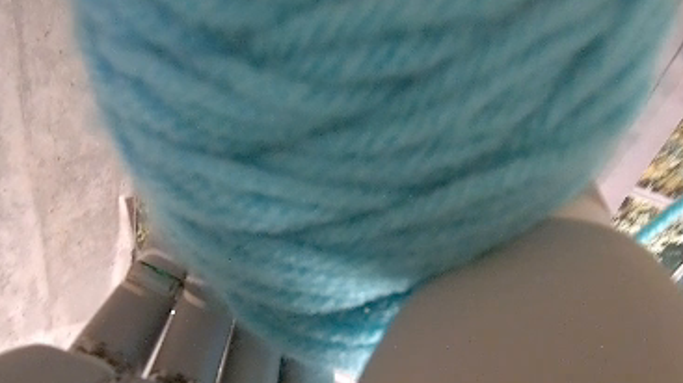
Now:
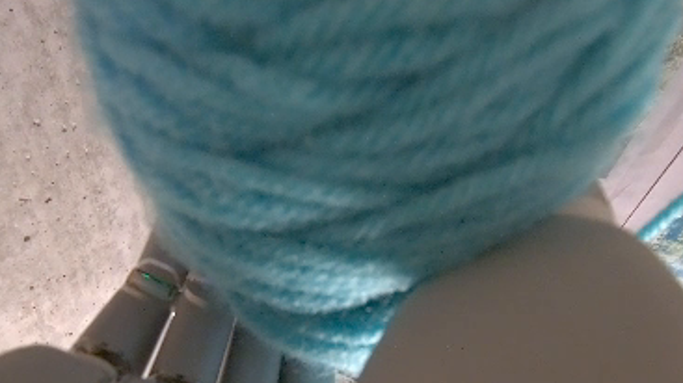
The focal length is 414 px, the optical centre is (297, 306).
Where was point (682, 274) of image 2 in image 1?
hidden
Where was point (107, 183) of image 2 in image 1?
[3, 246]
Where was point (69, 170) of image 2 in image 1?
out of view
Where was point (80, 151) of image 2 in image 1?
out of view
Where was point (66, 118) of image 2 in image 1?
out of view
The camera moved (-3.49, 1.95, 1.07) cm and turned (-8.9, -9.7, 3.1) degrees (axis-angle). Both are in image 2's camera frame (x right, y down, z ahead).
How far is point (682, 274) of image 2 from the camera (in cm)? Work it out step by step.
Match in image 1: hidden, so can't triangulate
Estimated depth ≈ 61.3 cm
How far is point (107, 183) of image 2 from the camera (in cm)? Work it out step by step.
Match in image 1: (3, 246)
Lens distortion: small, but non-square pixels can throw off triangulation
Estimated depth ≈ 67.1 cm
